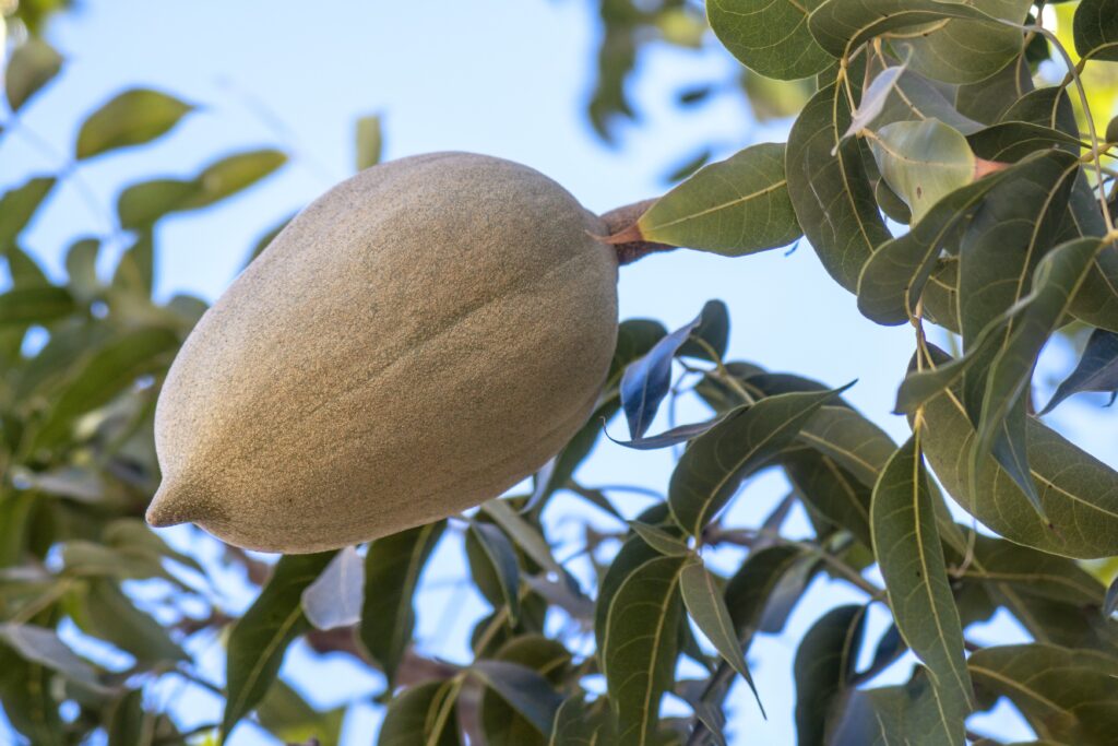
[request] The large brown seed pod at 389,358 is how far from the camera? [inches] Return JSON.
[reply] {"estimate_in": 20.5}
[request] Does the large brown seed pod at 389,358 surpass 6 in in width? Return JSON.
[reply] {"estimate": false}
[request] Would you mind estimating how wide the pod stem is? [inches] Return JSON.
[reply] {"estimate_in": 0.7}
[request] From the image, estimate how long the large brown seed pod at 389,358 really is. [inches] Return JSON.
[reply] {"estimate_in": 5.7}
